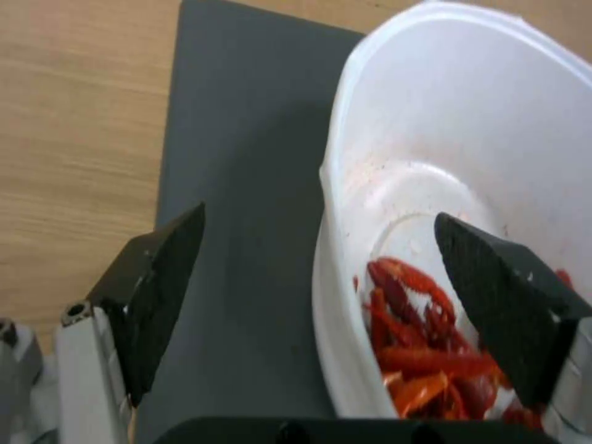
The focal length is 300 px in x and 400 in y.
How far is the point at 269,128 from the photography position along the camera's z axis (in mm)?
232

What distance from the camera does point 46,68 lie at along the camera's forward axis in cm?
20.5

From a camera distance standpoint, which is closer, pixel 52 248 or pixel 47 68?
pixel 52 248

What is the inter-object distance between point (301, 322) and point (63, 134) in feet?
0.58

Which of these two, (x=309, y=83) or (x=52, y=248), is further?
(x=309, y=83)

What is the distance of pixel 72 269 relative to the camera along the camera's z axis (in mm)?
164

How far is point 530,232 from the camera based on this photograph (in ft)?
0.70

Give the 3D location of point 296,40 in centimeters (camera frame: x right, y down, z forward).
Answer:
(0.1, -12.7, 27.8)

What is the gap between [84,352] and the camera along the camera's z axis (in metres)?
0.06

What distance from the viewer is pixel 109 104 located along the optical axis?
20.7cm

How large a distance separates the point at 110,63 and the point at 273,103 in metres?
0.12

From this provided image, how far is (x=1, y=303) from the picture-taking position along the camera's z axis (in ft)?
0.49

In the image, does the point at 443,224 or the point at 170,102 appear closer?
the point at 443,224

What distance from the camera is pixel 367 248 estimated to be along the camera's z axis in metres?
0.20

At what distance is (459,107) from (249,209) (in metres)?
0.15

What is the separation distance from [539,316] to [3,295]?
8.88 inches

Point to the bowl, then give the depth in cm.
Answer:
(468, 123), 20.8 cm

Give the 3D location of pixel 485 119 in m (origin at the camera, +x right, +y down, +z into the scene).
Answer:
(0.130, -0.053, 0.203)

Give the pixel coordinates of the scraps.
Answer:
(419, 345)
